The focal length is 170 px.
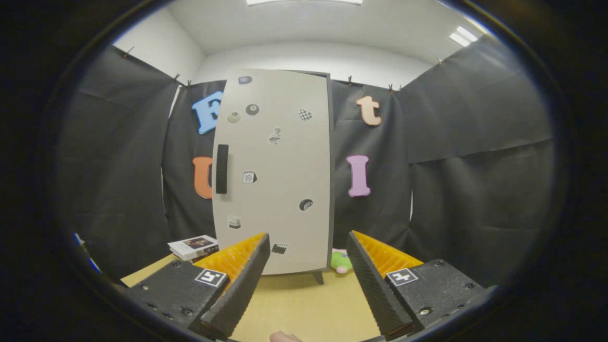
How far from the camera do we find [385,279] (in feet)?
0.230

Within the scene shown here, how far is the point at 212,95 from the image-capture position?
1042mm

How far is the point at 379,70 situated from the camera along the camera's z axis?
1281 mm

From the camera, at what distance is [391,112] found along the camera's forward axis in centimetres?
114.8

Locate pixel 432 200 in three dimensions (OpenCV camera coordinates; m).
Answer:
(0.812, 0.212, 0.834)

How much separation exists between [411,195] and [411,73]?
4.934 feet

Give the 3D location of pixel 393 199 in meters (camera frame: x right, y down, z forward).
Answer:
(0.621, 0.228, 1.054)

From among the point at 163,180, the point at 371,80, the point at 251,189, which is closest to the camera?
the point at 251,189

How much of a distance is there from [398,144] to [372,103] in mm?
413

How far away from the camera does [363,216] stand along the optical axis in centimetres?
105.1

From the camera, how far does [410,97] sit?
1027 mm

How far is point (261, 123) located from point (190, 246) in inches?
29.95

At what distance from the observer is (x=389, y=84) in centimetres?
124.6

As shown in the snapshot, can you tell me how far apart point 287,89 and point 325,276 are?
0.795m

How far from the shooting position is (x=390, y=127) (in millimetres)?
1135

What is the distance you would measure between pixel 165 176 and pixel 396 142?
1.732 m

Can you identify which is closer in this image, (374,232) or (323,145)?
(323,145)

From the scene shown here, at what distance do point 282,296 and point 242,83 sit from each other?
2.611 ft

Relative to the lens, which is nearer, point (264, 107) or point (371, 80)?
point (264, 107)

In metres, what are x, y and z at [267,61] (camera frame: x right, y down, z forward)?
(-0.373, -1.295, 1.370)

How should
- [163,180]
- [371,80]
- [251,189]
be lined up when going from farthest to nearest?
1. [371,80]
2. [163,180]
3. [251,189]

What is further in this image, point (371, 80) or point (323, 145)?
point (371, 80)

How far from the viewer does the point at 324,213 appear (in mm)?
393
